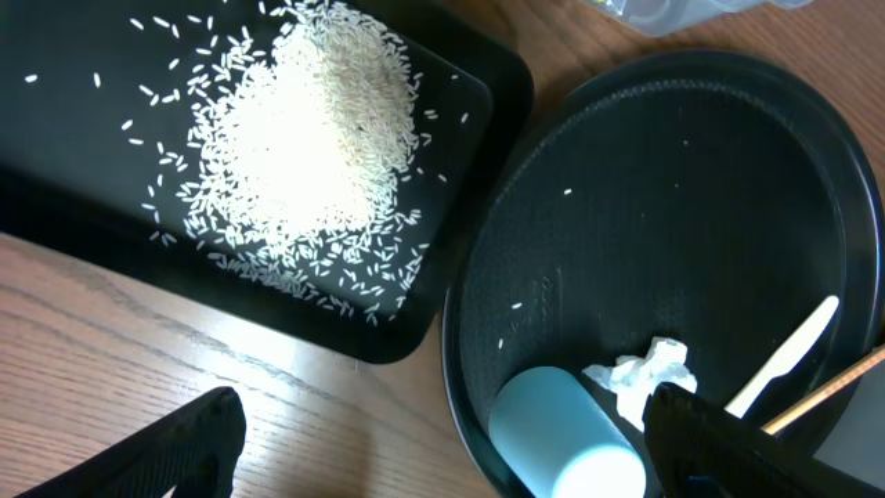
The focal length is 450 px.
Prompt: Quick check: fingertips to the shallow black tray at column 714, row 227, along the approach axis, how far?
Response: 23.4 centimetres forward.

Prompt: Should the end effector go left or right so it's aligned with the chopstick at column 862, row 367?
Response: The answer is right.

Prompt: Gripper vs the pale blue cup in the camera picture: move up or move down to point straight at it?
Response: Down, in the image.

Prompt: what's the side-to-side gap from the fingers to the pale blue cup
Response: That's 6.7 centimetres right.

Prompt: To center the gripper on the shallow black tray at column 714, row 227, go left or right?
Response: Right.

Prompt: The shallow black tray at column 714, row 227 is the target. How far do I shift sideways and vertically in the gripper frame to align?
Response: It's 19.9 centimetres right and 5.8 centimetres down.

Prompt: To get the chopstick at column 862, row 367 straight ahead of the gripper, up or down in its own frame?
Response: Go down.

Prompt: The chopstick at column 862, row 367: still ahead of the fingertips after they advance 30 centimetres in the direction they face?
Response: No

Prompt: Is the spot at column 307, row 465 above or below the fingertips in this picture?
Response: In the picture, the spot at column 307, row 465 is below the fingertips.

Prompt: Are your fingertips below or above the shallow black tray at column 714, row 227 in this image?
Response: The fingertips appear below the shallow black tray at column 714, row 227 in the image.

